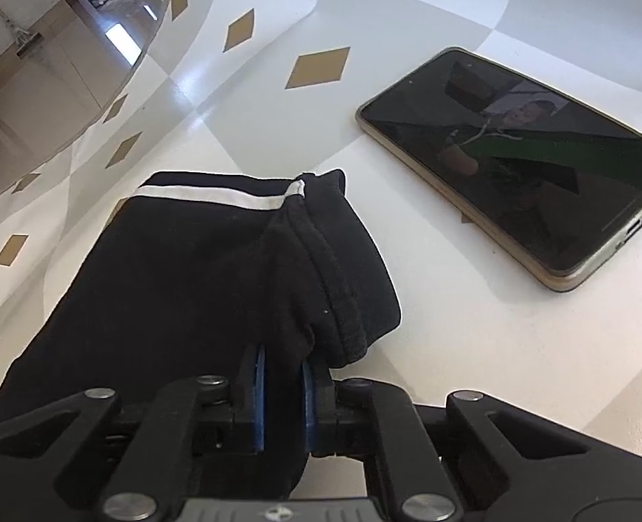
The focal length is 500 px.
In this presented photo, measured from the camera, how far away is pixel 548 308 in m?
0.166

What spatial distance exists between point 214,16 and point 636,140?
19.34 inches

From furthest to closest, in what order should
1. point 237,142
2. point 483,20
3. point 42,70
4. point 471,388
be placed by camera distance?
point 42,70
point 237,142
point 483,20
point 471,388

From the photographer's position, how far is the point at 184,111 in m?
0.447

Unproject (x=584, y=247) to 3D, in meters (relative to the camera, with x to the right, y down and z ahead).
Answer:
(0.092, -0.004, 0.160)

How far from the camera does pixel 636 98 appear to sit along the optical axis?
0.200m

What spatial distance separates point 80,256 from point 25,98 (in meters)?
2.683

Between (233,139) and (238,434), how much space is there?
0.864 feet

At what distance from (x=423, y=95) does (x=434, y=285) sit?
4.55 inches

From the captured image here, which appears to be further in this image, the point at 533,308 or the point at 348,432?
the point at 533,308

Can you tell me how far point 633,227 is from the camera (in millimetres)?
157

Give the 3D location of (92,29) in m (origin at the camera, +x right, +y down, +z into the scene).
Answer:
(-1.376, -1.415, 2.649)

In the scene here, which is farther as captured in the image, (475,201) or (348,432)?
(475,201)

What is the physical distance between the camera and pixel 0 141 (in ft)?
6.953

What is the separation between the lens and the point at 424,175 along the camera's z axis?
0.224 metres

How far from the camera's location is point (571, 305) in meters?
0.162

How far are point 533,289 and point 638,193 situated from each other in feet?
0.178

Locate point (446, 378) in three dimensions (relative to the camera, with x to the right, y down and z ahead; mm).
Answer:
(44, 41, 171)

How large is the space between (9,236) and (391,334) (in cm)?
51.2

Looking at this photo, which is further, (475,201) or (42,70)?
(42,70)

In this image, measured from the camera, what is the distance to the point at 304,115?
310 millimetres

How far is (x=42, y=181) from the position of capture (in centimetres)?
59.7

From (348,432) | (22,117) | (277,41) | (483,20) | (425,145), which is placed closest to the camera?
(348,432)
